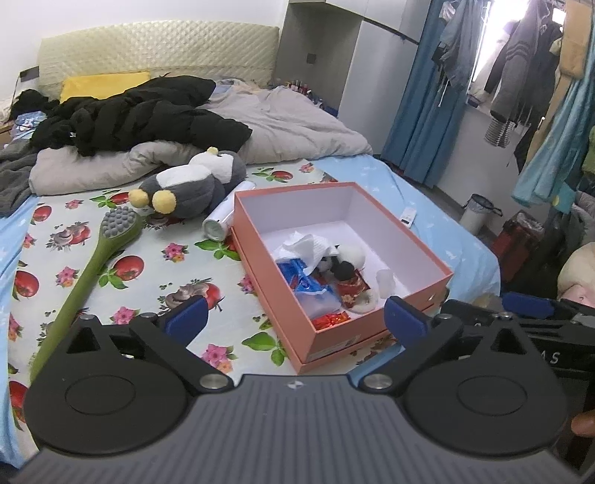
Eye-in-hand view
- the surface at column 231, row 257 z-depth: 57.3 cm.
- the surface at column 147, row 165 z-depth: 70.3 cm.
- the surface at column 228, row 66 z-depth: 176.1 cm.
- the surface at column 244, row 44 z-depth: 170.1 cm.
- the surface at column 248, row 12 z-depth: 160.5 cm.
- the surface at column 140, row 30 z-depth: 128.0 cm.
